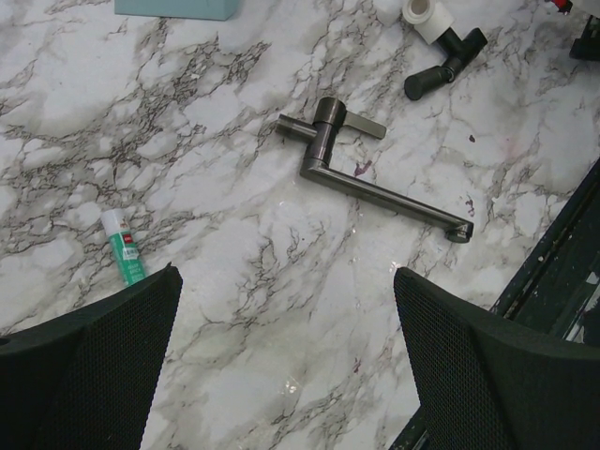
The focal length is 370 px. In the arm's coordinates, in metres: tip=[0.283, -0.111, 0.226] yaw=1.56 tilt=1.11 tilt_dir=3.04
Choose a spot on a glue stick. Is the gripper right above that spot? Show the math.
Glue stick: at (115, 225)
Going straight down, the gripper lands at: (256, 298)
Error right in the picture ≈ -0.126 m
Error up in the picture ≈ 0.061 m
Picture right, in the arm's axes = (cos(yaw), sin(yaw)) = (cos(1.56), sin(1.56)) = (0.011, 1.000)
Picture up, in the arm's axes = (-sin(yaw), cos(yaw)) = (-1.000, 0.011)
Move = error right × picture right + error up × picture up = -0.126 × (0.011, 1.000) + 0.061 × (-1.000, 0.011) = (-0.062, -0.125) m
New position = tip + move = (0.283, -0.111) + (-0.062, -0.125) = (0.221, -0.236) m
Length of the move = √((-0.062)² + (-0.125)²) = 0.140 m
Lined up (within 0.02 m)? 0.140 ≥ 0.02, so no
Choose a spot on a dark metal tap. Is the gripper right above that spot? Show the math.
Dark metal tap: at (332, 116)
Going straight down, the gripper lands at: (256, 298)
Error right in the picture ≈ 0.068 m
Error up in the picture ≈ 0.179 m
Picture right, in the arm's axes = (cos(yaw), sin(yaw)) = (cos(1.56), sin(1.56)) = (0.011, 1.000)
Picture up, in the arm's axes = (-sin(yaw), cos(yaw)) = (-1.000, 0.011)
Move = error right × picture right + error up × picture up = 0.068 × (0.011, 1.000) + 0.179 × (-1.000, 0.011) = (-0.178, 0.070) m
New position = tip + move = (0.283, -0.111) + (-0.178, 0.070) = (0.105, -0.041) m
Length of the move = √((-0.178)² + 0.070²) = 0.191 m
Lined up (within 0.02 m)? 0.191 ≥ 0.02, so no
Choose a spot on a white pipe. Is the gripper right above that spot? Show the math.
White pipe: at (429, 18)
Going straight down, the gripper lands at: (256, 298)
Error right in the picture ≈ 0.181 m
Error up in the picture ≈ 0.306 m
Picture right, in the arm's axes = (cos(yaw), sin(yaw)) = (cos(1.56), sin(1.56)) = (0.011, 1.000)
Picture up, in the arm's axes = (-sin(yaw), cos(yaw)) = (-1.000, 0.011)
Move = error right × picture right + error up × picture up = 0.181 × (0.011, 1.000) + 0.306 × (-1.000, 0.011) = (-0.304, 0.184) m
New position = tip + move = (0.283, -0.111) + (-0.304, 0.184) = (-0.021, 0.073) m
Length of the move = √((-0.304)² + 0.184²) = 0.355 m
Lined up (within 0.02 m)? 0.355 ≥ 0.02, so no
